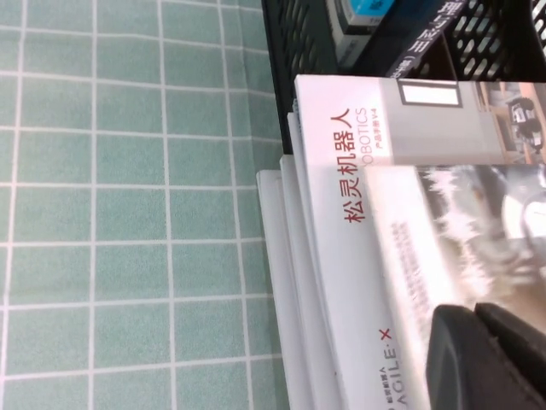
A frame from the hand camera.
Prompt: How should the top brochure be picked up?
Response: Gently, by its edge, without creasing it

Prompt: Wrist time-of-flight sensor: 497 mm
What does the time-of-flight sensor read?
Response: 497 mm

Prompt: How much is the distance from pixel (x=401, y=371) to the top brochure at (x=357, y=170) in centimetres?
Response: 10.9 cm

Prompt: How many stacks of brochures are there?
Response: One

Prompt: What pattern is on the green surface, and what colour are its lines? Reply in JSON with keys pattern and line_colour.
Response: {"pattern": "grid", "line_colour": "white"}

